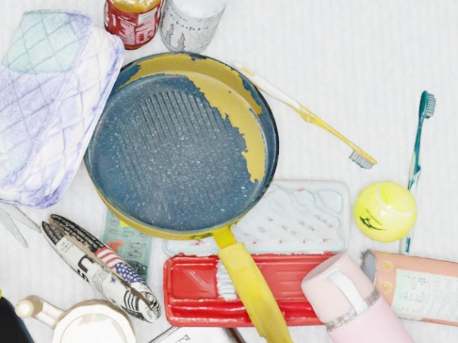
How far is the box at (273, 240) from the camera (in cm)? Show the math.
Edge pixels: (162, 248), (347, 248)
Real size ≈ 19.2 cm
Apparent size = 347 - 162 = 185 px
Focal length ≈ 860 px
Depth = focal length · real size / apparent size = 860 · 19.2 / 185 = 89.3 cm
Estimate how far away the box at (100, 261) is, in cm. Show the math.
Edge pixels: (43, 220), (158, 318)
Real size ≈ 14.5 cm
Apparent size = √((158 - 43)² + (318 - 220)²) = 151 px
Depth = focal length · real size / apparent size = 860 · 14.5 / 151 = 82.6 cm
